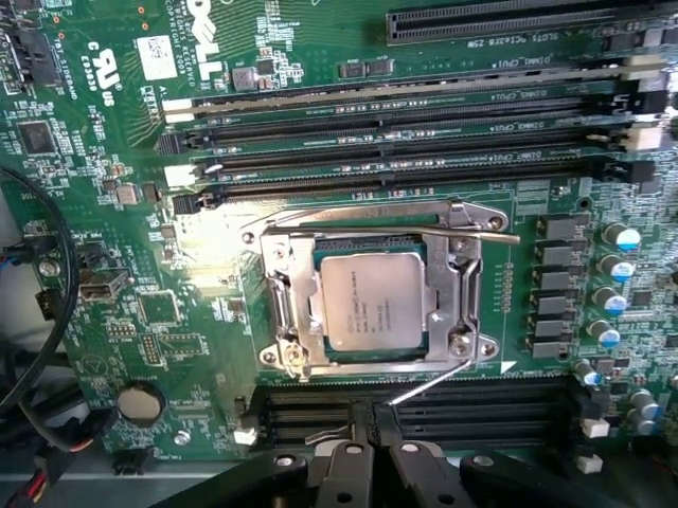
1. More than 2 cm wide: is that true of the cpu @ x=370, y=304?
yes
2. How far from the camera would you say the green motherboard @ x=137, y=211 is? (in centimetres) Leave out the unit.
16.5
